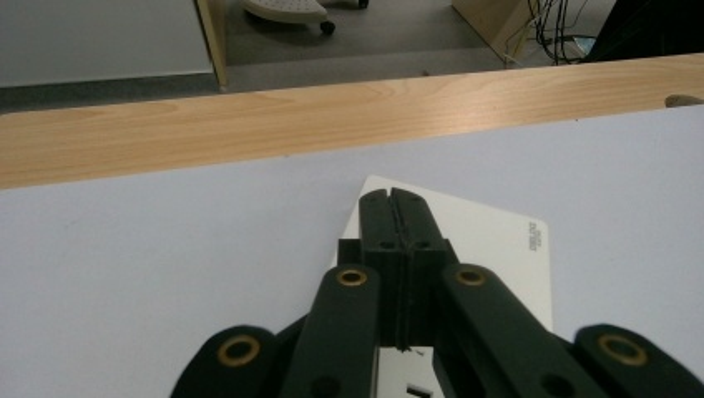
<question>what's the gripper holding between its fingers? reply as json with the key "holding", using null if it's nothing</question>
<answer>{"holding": null}</answer>
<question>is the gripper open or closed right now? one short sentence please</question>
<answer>the gripper is closed.</answer>
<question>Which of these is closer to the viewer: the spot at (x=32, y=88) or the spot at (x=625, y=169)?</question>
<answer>The spot at (x=625, y=169) is in front.</answer>
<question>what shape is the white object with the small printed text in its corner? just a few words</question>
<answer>flat with straight sides and rounded corners</answer>
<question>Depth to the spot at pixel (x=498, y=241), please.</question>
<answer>The depth is 15.2 cm.</answer>
